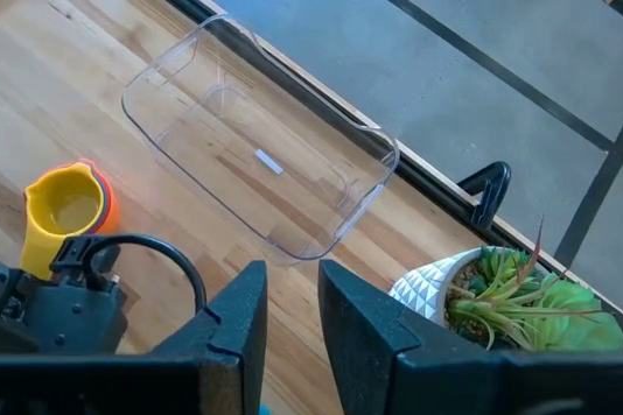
Imagine arms parked at each side of the frame. Which arm, right or left, would need to stretch less to reach the green plant at (539, 309)?
1. right 2. left
Answer: 1
If air were blown at the potted plant at (484, 293) from the photo's middle outward, which way would the potted plant at (484, 293) be pushed, right or left?
1. right 2. left
Answer: 1
Poking the potted plant at (484, 293) so it moves away from the image's vertical centre line: right or left side?
1. right 2. left
Answer: 2
